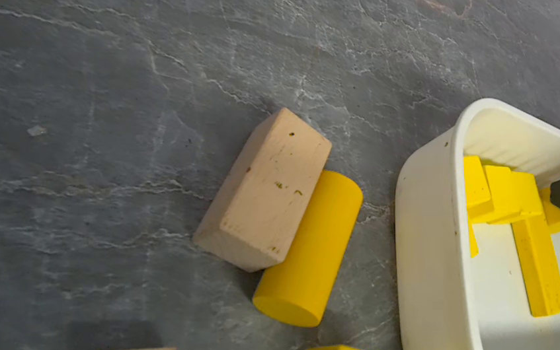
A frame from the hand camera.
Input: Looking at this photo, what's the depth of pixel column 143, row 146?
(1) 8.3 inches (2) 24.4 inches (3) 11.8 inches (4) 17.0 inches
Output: 1
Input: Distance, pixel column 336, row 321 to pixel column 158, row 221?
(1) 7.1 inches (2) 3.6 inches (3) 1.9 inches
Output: 2
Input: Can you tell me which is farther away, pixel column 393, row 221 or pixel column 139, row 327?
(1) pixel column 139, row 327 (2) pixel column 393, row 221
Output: 2
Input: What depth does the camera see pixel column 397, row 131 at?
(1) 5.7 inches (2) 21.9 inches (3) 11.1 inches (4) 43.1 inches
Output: 3
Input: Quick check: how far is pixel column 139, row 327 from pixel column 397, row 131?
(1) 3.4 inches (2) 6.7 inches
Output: 2
